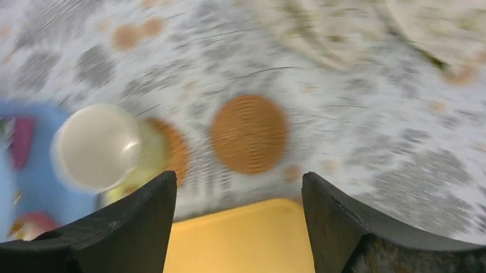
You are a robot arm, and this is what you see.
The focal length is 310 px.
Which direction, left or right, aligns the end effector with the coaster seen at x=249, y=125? right
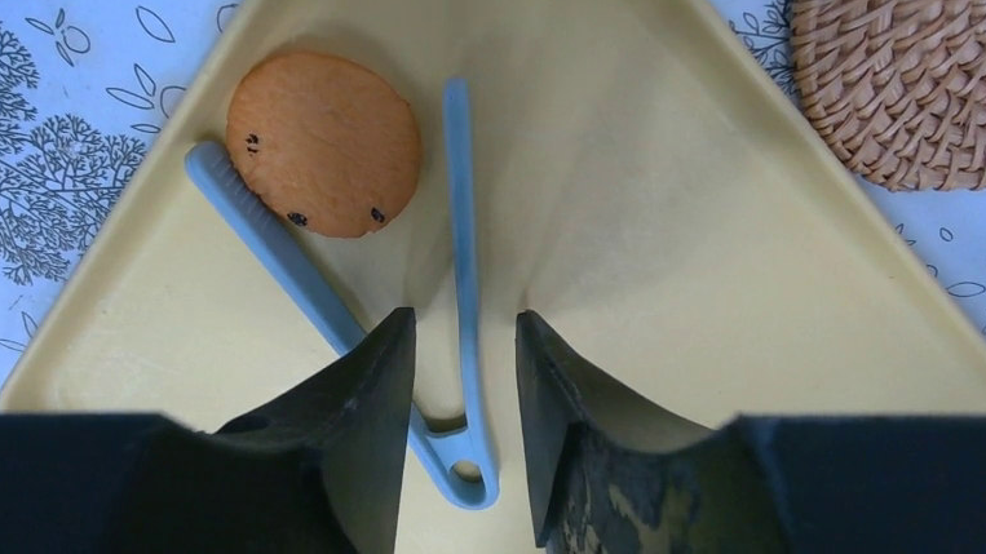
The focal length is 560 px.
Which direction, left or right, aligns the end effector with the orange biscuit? left
